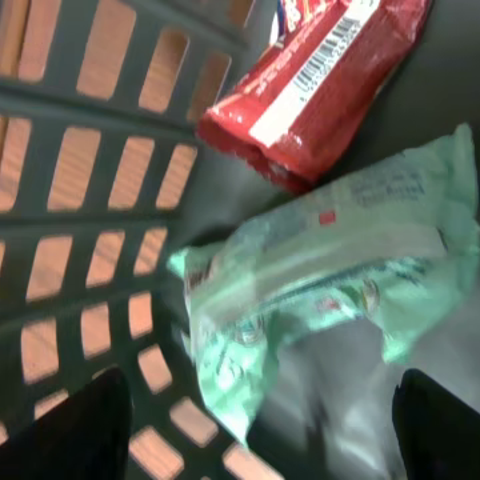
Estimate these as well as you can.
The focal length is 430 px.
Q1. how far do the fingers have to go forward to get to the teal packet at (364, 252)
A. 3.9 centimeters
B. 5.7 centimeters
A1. A

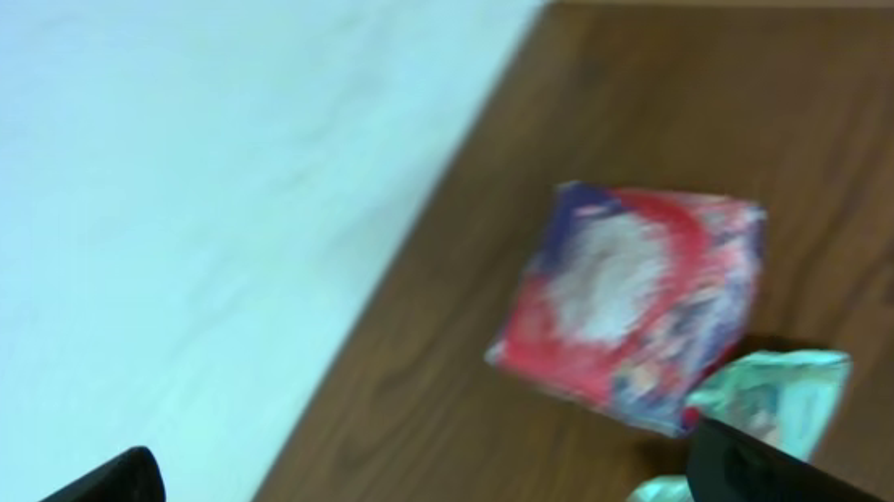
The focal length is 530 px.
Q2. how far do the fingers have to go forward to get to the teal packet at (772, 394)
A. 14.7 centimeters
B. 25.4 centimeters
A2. A

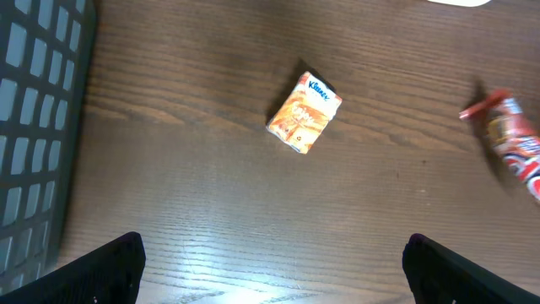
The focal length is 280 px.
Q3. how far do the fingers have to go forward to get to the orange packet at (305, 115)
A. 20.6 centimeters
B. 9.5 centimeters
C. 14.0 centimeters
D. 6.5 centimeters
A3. A

